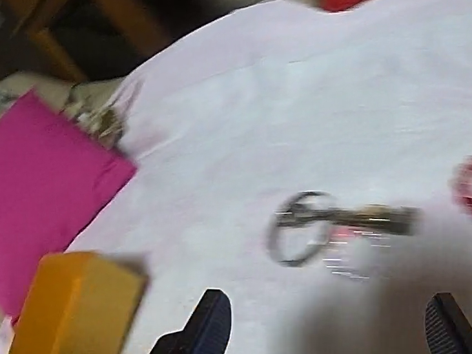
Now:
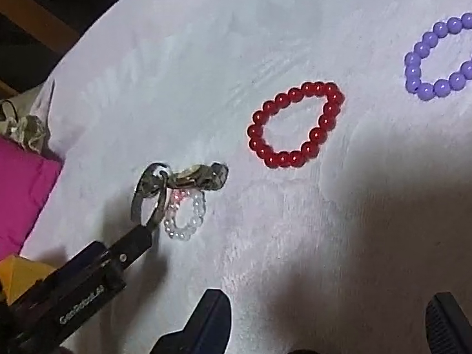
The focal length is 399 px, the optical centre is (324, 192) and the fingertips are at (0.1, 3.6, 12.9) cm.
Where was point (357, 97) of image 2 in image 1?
out of view
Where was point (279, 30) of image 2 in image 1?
[460, 86]
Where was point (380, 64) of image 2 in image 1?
out of view
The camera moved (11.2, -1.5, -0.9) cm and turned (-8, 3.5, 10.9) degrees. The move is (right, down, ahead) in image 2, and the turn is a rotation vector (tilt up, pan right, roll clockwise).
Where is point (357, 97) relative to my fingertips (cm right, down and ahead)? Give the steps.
Same point in image 1: out of view, so can't triangulate
Estimated depth ≈ 23.2 cm
Right of the camera ≈ 2.0 cm
Down from the camera ≈ -5.7 cm
From the fingertips = (right, down, depth) - fingertips = (2.0, -5.7, 23.2) - (0.1, 3.6, 12.9) = (1.9, -9.3, 10.3) cm
Would closing now pinch that exact spot? no
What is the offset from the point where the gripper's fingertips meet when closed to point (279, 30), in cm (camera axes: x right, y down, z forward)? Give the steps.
Same point in image 1: (460, 86)
Lens distortion: too large to triangulate
Estimated depth ≈ 32.3 cm
Right of the camera ≈ -3.9 cm
Down from the camera ≈ -14.1 cm
From the fingertips = (right, down, depth) - fingertips = (-3.9, -14.1, 32.3) - (0.1, 3.6, 12.9) = (-4.0, -17.7, 19.4) cm
Would closing now pinch that exact spot? no
